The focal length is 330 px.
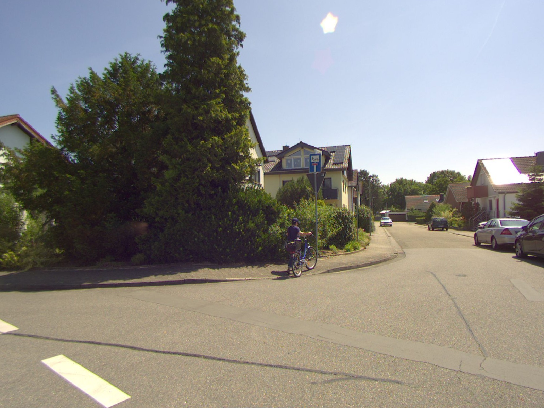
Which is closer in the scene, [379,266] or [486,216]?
[379,266]

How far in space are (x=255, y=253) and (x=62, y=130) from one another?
741cm

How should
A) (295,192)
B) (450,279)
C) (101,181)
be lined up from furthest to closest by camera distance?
(295,192) > (101,181) > (450,279)

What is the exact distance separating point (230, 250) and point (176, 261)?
62.7 inches

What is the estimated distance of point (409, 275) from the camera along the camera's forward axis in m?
8.64

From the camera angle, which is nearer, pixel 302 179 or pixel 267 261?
pixel 267 261

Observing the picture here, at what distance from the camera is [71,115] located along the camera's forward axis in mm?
11508

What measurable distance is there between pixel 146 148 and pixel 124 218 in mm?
2601

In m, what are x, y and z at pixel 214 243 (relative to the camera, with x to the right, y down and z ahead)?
(-1.71, 1.11, 9.74)

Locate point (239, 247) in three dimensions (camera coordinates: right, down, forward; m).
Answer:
(-1.00, 1.27, 10.13)

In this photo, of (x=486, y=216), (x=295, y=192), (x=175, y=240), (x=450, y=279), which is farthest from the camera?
(x=486, y=216)

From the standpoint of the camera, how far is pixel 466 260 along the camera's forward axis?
36.9ft

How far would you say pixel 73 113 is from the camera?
11520 mm

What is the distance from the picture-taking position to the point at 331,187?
117 ft

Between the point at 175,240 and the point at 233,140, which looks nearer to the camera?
the point at 175,240

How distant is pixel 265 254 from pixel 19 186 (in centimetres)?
882

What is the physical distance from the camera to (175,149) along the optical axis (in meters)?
10.1

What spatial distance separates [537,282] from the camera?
25.8 feet

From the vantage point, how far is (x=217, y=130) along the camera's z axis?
10.7m

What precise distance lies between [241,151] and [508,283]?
7708 millimetres

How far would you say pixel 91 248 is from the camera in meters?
9.77

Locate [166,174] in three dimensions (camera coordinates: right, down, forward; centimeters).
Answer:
(-298, -80, 932)

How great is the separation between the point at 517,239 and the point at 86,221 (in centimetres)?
1567
